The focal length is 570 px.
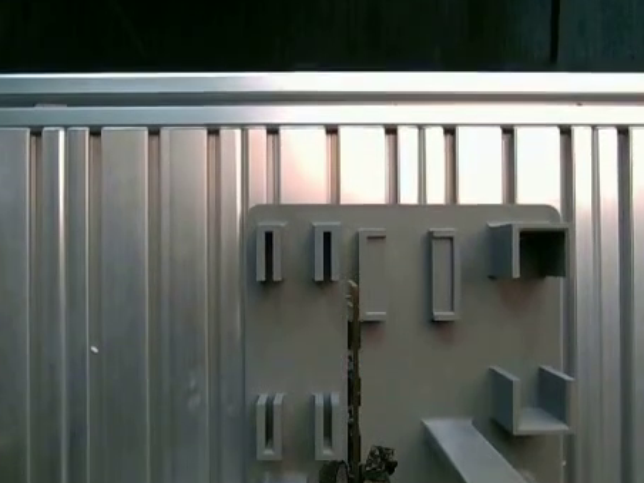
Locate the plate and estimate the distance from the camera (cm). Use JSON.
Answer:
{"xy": [403, 356], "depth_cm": 36.7}

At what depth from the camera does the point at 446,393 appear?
0.367 m

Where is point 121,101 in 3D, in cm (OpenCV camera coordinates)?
(-13.3, -9.3, 37.3)

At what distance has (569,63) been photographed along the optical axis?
1216mm

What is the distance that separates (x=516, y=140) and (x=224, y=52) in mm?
919

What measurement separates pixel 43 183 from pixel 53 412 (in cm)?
15.1

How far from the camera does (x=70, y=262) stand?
1.208 ft

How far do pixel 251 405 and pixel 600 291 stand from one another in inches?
9.60

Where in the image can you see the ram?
[354, 356]

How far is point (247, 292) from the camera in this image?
1.203ft

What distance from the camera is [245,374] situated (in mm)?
366

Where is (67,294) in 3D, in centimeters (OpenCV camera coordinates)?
(-16.7, 3.5, 36.8)

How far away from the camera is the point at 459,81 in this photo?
0.378 m

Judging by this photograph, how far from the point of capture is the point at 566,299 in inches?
14.90

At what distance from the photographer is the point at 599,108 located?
0.381 metres

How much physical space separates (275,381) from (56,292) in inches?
6.12
